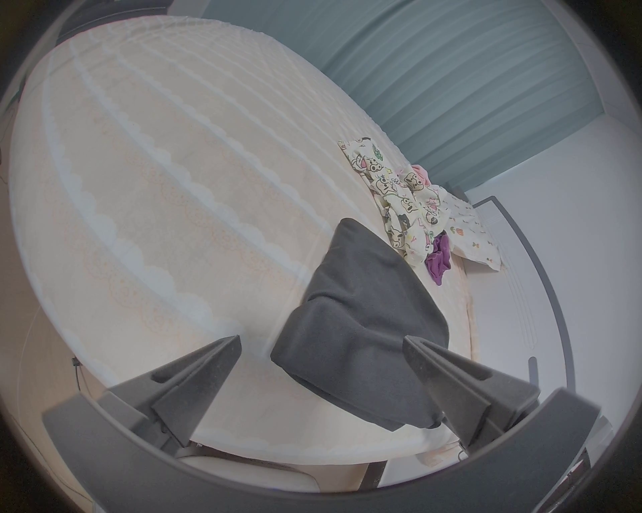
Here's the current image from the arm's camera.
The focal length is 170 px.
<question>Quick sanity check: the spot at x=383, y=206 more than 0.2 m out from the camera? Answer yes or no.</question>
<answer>yes</answer>
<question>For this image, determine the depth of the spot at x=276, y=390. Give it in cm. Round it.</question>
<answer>The depth is 11 cm.</answer>
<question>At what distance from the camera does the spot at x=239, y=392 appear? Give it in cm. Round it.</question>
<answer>The camera is 9 cm from the spot at x=239, y=392.</answer>
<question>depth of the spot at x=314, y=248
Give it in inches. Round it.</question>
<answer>The depth is 7 in.</answer>
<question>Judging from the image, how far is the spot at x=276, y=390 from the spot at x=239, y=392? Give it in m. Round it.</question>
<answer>Approximately 0.03 m.</answer>
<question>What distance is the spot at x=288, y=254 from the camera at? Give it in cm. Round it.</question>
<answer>That's 16 cm.</answer>
